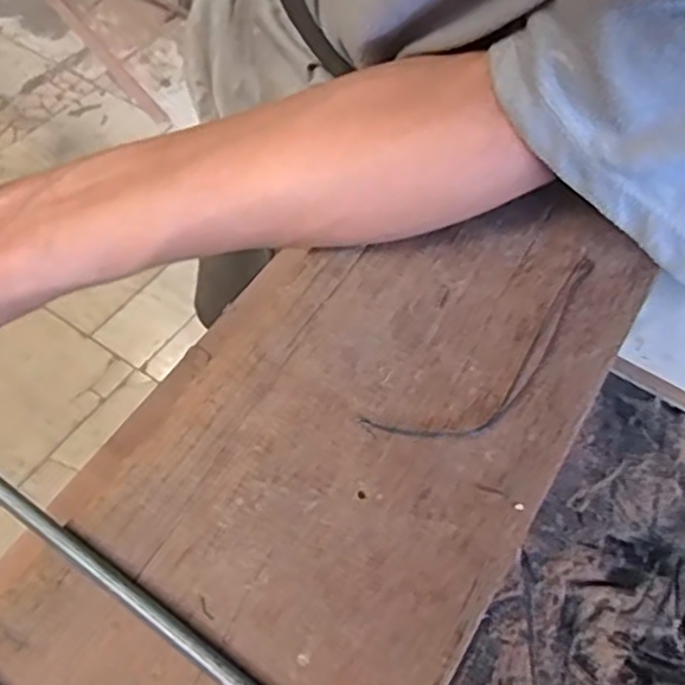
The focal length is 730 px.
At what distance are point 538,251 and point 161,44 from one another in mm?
2074

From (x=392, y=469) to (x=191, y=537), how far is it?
74mm

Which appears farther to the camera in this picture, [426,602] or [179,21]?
[179,21]

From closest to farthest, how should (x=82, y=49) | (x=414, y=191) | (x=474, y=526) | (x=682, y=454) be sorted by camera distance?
(x=474, y=526) < (x=414, y=191) < (x=682, y=454) < (x=82, y=49)

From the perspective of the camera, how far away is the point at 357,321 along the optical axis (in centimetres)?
30.0

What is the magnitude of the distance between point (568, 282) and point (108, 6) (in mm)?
2297

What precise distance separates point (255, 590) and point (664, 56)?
0.695 feet

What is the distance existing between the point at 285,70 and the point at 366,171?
0.176m

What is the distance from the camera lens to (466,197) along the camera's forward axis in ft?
0.934

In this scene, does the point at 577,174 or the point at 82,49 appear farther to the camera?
the point at 82,49

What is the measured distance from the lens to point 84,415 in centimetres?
144.7

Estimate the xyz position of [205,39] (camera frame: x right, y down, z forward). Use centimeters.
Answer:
(-10.6, -23.4, 56.6)

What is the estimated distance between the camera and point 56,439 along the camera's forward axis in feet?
4.649

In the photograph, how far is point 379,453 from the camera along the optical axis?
0.268 m

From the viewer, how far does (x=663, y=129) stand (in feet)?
0.797

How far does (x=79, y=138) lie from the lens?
187.3cm

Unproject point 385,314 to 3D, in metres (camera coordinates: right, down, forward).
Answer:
(0.018, -0.011, 0.302)

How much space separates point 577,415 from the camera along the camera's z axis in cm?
27.7

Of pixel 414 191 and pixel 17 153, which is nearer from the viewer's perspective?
pixel 414 191

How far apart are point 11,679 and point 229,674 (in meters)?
0.067

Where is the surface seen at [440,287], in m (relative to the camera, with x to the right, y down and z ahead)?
(0.041, -0.023, 0.309)

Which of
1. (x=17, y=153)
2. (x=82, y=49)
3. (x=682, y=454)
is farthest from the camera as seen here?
(x=82, y=49)

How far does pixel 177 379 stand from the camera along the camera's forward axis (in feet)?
1.468
